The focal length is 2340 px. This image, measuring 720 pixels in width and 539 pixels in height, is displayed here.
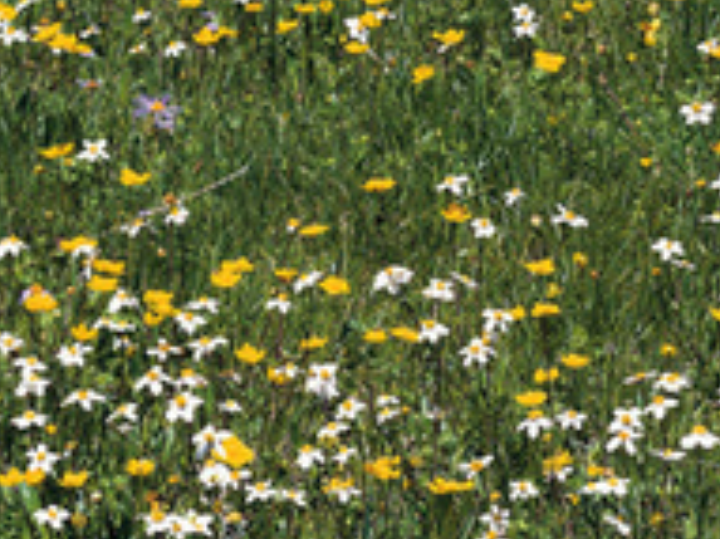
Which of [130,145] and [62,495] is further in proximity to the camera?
[130,145]

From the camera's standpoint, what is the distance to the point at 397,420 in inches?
182

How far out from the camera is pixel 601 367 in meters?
4.90

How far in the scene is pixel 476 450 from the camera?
4.55 metres

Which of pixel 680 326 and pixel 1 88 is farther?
pixel 1 88

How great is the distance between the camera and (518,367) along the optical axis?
4.84 m

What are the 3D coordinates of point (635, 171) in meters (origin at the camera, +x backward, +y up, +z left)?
(-5.65, 0.24, -0.67)

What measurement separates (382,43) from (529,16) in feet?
1.33

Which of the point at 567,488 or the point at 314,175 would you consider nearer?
the point at 567,488

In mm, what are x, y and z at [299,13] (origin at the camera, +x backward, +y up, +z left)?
(-6452, 703, 165)

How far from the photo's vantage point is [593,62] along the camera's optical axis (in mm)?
6261

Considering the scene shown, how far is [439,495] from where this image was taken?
170 inches

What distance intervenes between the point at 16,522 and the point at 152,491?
26 centimetres

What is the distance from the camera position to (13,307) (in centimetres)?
509

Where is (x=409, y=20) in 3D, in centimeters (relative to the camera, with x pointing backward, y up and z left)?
(-647, 69, -14)

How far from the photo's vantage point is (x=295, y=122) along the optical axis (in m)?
5.92

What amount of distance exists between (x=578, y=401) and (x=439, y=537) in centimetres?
56

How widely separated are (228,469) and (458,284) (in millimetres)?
1137

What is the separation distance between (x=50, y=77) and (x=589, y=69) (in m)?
1.42

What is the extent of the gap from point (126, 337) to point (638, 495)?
1.27m

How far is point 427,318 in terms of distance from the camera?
4.99 m
